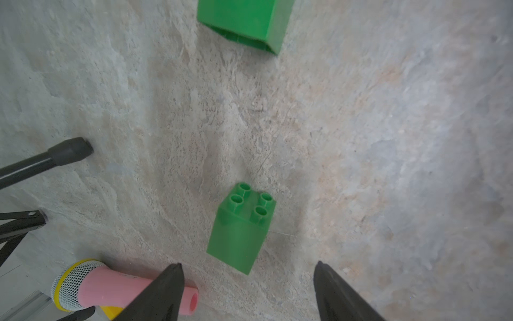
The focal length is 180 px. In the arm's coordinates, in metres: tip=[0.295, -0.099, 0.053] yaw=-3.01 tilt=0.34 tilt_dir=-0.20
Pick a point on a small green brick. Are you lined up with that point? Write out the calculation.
Small green brick: at (246, 210)
Going straight down, the gripper lands at: (267, 220)
Error right in the image ≈ -0.008 m
Error up in the image ≈ 0.020 m
Image right, in the arm's axes = (cos(yaw), sin(yaw)) = (cos(-3.01), sin(-3.01)) = (-0.991, -0.131)
Image up, in the arm's axes = (-sin(yaw), cos(yaw)) = (0.131, -0.991)
Move = error right × image right + error up × image up = -0.008 × (-0.991, -0.131) + 0.020 × (0.131, -0.991) = (0.011, -0.019) m
Target = tip + move = (0.295, -0.099) + (0.011, -0.019) = (0.306, -0.118) m
Distance to move = √(0.011² + (-0.019)²) = 0.022 m
Lined up (within 0.02 m)? 0.022 ≥ 0.02, so no
